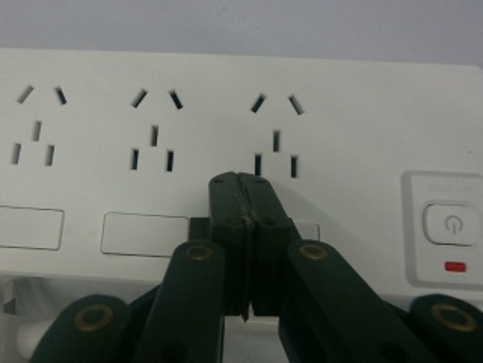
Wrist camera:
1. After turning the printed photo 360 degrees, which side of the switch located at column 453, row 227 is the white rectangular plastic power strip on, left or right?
left
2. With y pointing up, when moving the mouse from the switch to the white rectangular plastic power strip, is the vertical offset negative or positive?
positive
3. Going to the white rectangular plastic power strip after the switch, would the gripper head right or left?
left
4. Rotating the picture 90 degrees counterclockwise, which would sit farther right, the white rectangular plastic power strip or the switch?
the switch
